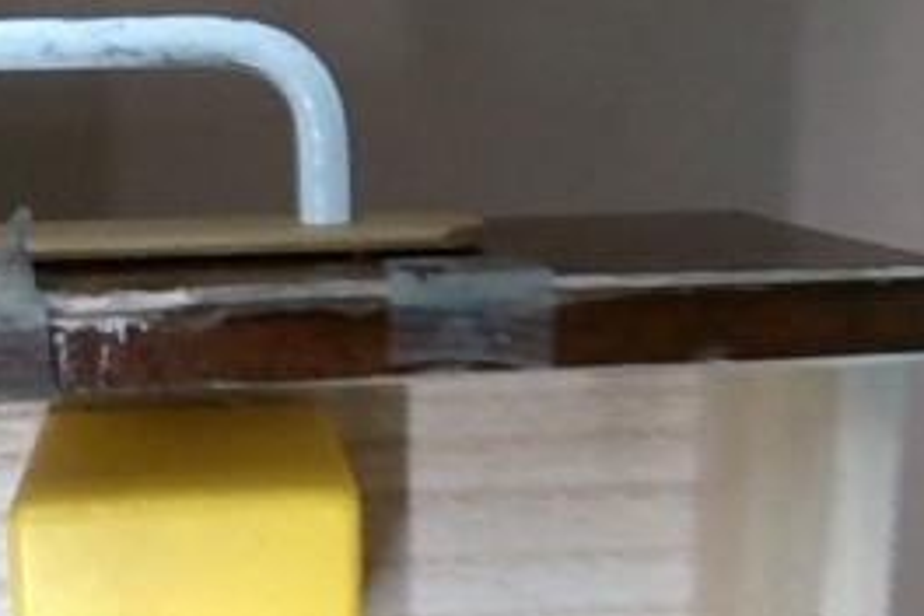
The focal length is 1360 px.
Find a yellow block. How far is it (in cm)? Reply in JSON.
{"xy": [183, 533], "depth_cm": 18.9}
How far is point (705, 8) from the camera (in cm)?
33.1
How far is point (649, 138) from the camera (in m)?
0.338
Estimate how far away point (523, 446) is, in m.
0.239
